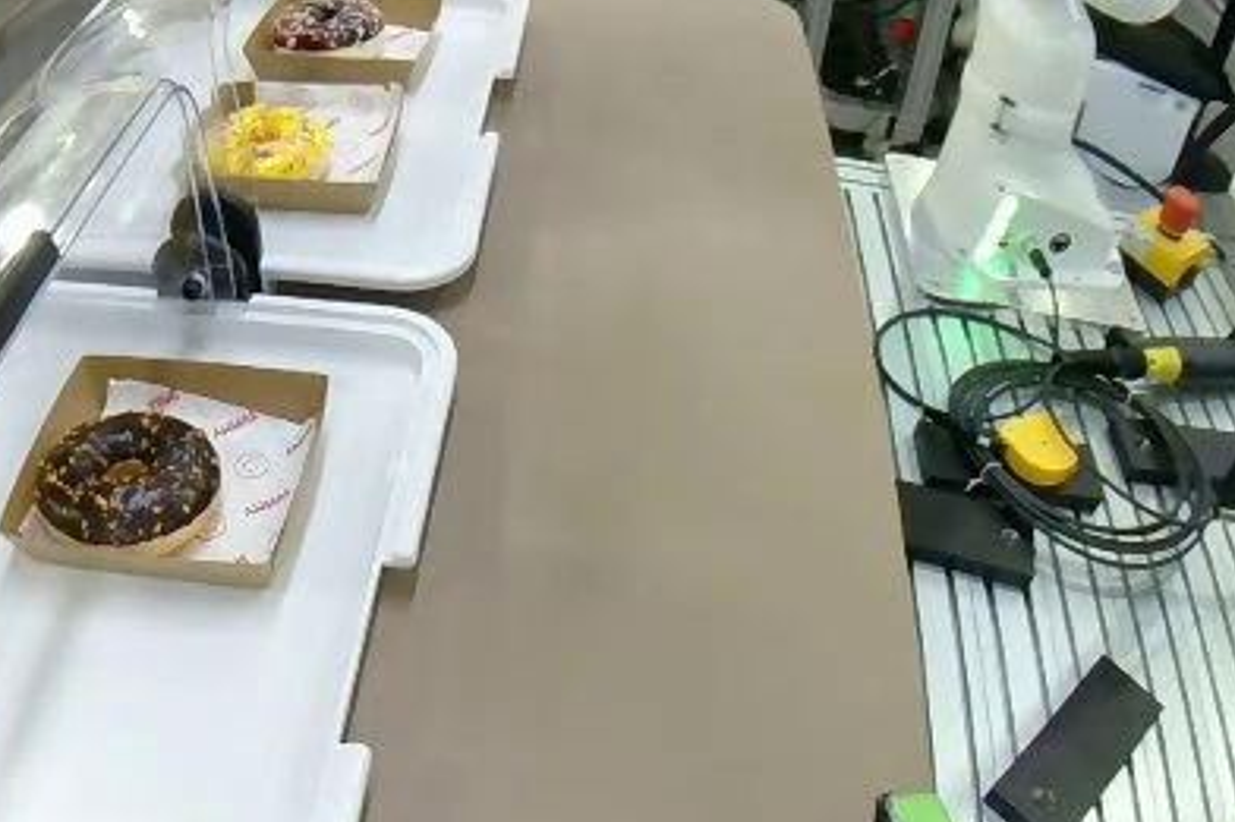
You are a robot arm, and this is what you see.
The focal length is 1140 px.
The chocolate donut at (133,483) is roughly 0.090 meters across.
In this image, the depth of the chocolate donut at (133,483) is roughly 0.549 meters.
